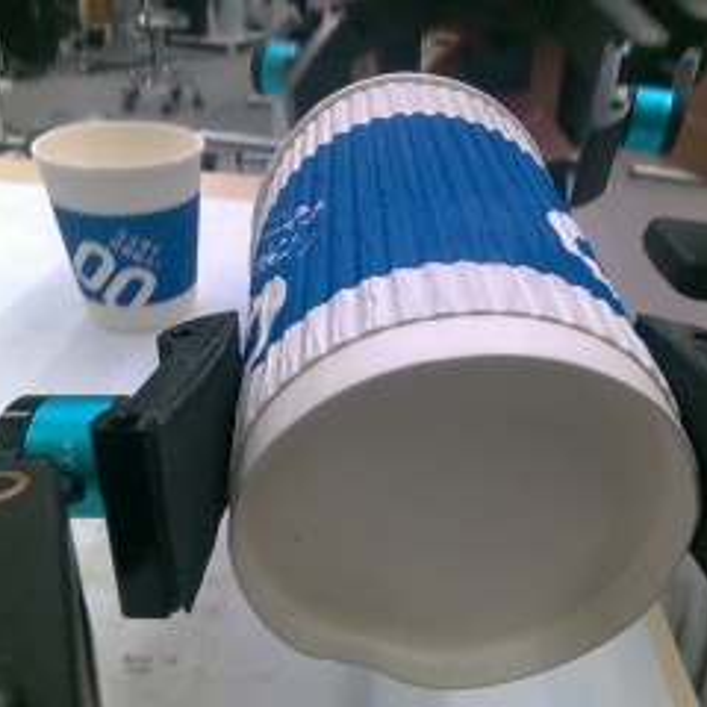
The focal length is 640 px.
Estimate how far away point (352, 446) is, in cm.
7.0
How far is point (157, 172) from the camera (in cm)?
29.0
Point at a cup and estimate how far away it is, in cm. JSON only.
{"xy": [119, 169], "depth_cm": 28.2}
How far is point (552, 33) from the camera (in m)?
0.20
